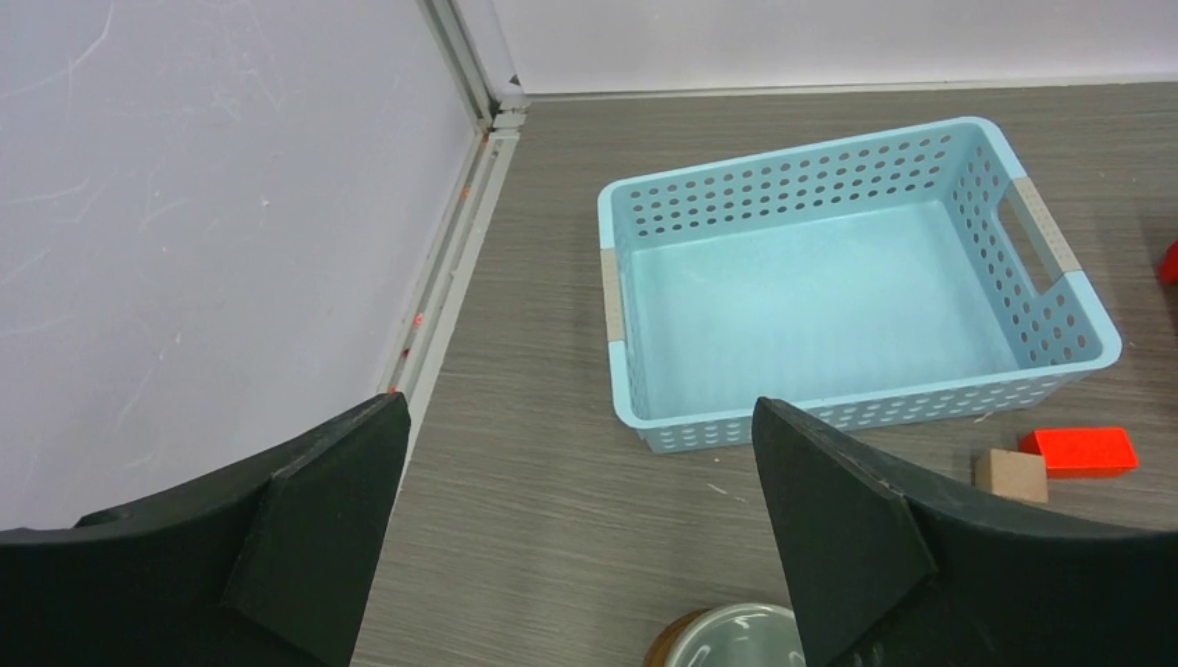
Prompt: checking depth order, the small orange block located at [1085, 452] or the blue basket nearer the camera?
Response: The small orange block.

